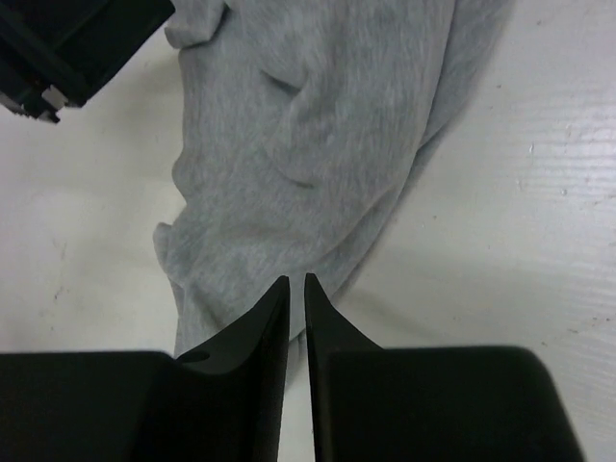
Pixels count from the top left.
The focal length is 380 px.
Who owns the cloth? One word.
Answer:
Unknown
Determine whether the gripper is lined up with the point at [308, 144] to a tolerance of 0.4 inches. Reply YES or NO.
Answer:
NO.
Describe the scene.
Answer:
A piece of grey fabric lies loosely folded on a pale, plain surface. Black gripper fingers reach in from the bottom edge, and another dark object shows at the top left. The lighting is dim.
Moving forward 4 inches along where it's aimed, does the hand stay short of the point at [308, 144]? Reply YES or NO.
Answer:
NO.
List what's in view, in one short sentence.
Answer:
Grey cloth, a pale surface, black gripper fingers and a dark object in the top left corner.
